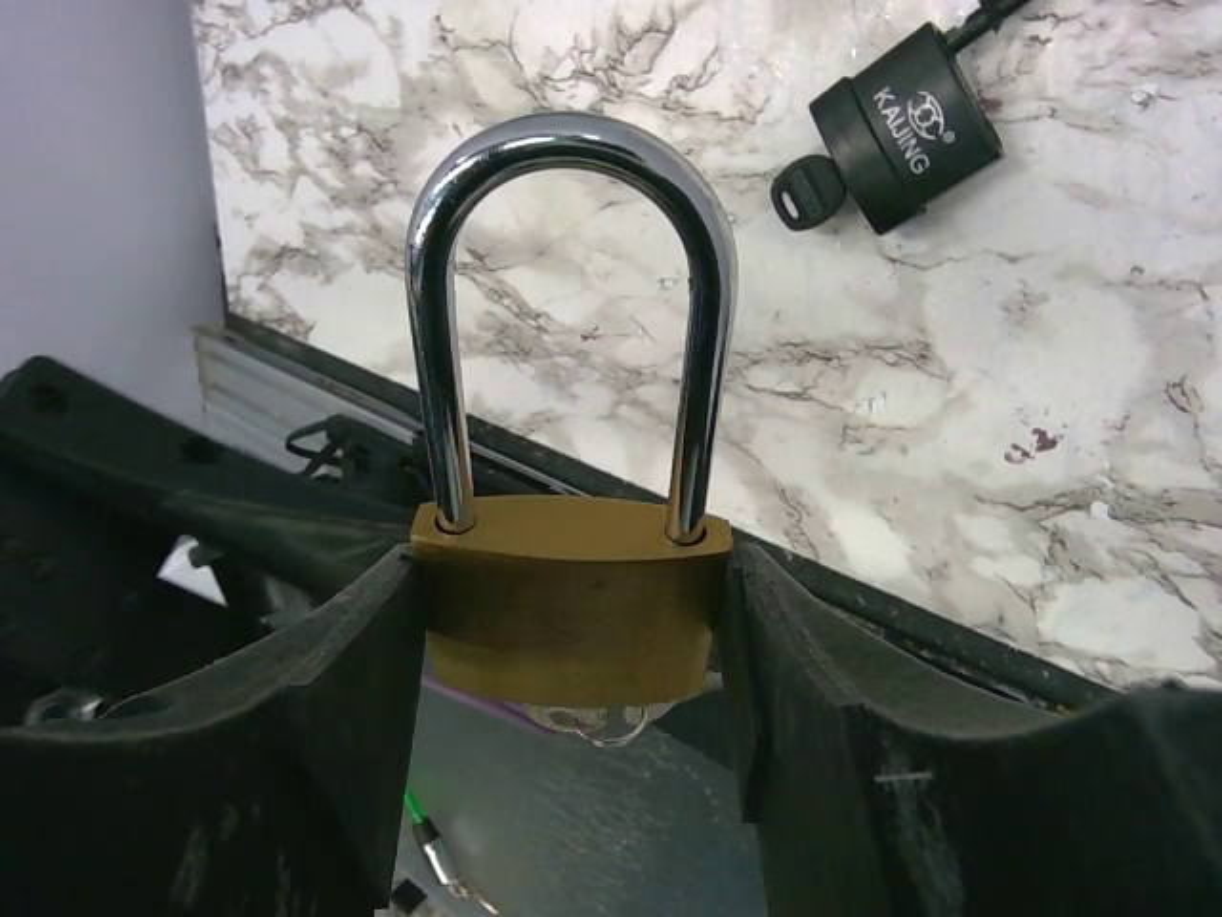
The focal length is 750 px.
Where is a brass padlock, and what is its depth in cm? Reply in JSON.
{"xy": [566, 600], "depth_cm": 13.0}
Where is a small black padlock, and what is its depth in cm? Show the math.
Location: (905, 128)
Opposite edges: (873, 65), (953, 186)
Span in pixels = √((953 - 873)² + (186 - 65)²) = 145 px
Actual span ≈ 5.1 cm
Depth = focal length × actual span / span in pixels = 750 × 5.1 / 145 = 26.4 cm
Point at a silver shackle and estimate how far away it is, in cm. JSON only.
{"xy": [516, 148], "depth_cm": 8.9}
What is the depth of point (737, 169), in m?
0.326
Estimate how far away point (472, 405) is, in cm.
47.6
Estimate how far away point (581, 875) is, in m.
0.576
